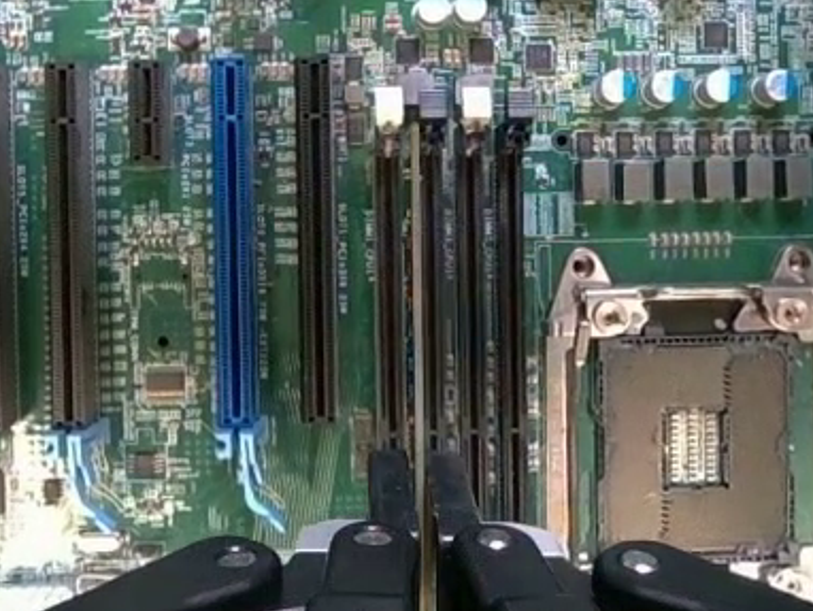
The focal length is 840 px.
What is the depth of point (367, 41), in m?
0.215
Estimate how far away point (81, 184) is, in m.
0.210
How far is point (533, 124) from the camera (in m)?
0.215
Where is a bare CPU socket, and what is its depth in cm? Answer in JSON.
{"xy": [690, 439], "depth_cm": 21.5}
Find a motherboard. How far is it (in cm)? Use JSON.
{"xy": [160, 320], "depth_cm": 21.5}
